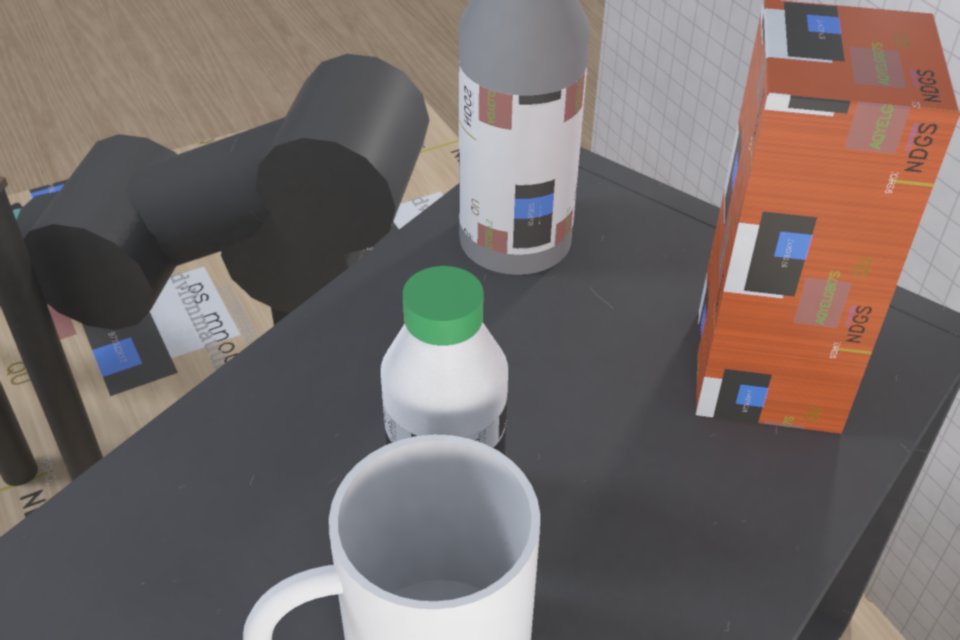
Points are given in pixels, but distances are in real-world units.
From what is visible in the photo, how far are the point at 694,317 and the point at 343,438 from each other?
202mm

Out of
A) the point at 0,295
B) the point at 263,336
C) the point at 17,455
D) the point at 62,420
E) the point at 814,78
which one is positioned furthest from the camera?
the point at 17,455

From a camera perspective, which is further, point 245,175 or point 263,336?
point 245,175

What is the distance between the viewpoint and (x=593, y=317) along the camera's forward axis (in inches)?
23.45

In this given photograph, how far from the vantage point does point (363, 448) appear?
529mm

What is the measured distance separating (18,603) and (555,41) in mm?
348

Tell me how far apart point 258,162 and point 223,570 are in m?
0.340

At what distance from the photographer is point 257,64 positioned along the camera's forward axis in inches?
97.60

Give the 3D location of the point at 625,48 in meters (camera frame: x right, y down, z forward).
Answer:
(0.184, -0.344, 1.391)

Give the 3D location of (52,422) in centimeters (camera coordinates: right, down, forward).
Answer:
(-31.4, 7.5, 80.7)

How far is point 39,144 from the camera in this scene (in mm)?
2252

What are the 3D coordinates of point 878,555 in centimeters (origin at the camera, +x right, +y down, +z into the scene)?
(26.2, 15.5, 72.2)

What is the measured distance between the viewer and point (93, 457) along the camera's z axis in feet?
2.775

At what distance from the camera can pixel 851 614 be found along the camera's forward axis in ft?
2.537

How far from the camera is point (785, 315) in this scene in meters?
0.491

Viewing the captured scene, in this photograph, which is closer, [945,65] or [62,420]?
[945,65]

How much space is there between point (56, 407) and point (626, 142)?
2.914ft

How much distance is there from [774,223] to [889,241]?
0.155 feet

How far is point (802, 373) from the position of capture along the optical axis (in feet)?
1.686

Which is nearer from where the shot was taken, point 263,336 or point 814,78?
point 814,78

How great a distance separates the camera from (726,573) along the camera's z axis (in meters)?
0.481

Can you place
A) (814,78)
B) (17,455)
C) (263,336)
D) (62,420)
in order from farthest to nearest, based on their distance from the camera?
(17,455) → (62,420) → (263,336) → (814,78)

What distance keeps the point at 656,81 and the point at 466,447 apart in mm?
1029
